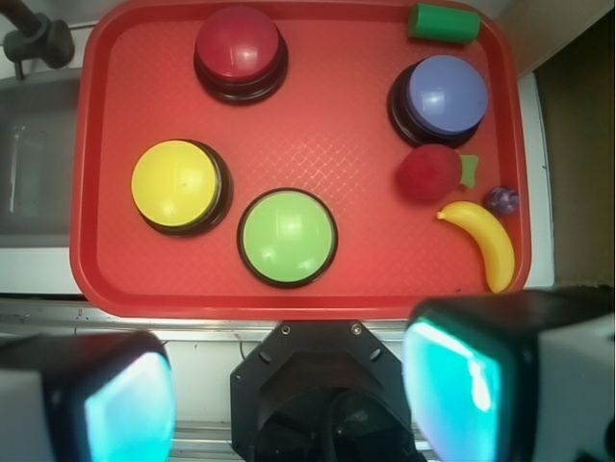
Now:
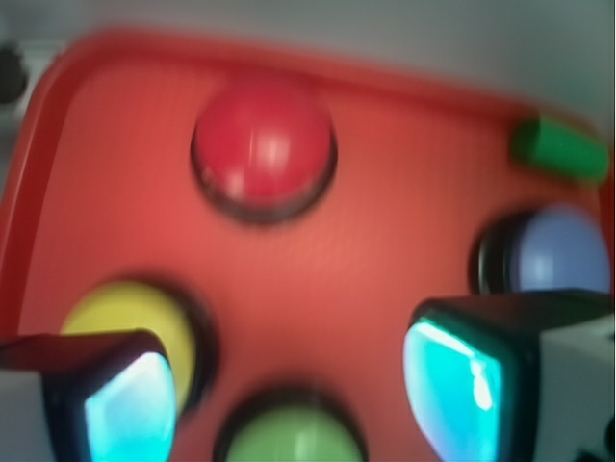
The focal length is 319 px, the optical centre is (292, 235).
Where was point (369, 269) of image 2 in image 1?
[321, 122]
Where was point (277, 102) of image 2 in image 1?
[242, 22]
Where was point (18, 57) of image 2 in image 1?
[69, 31]
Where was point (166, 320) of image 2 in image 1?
[200, 157]
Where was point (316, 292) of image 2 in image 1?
[289, 142]
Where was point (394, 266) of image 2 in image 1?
[337, 118]
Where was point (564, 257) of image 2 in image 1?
[443, 85]
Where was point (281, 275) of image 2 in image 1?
[266, 135]
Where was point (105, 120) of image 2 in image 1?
[136, 62]
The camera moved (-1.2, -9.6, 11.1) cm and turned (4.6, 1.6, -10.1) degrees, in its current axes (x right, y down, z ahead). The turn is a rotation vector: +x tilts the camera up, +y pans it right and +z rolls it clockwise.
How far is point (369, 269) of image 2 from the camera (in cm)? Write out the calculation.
Same point in image 1: (321, 122)
Lens distortion: small
Without the rotation = (321, 122) rotated by (-4.6, -1.6, 10.1) degrees = (328, 156)
Disparity in y = 156 - 269 = -113 px
Pixels from centre = 156 - 235 = -79 px
Depth = (focal length * move down - pixels from centre * move ahead) / disparity = (319 * (-9.6) - (-79) * 11.1) / (-113) = (-3062.4 - (-876.9)) / (-113) = -2185.5 / (-113) = 19.3 cm
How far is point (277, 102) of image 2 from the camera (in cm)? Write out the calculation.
Same point in image 1: (242, 22)
Lens distortion: too large to triangulate
Depth: about 16.3 cm
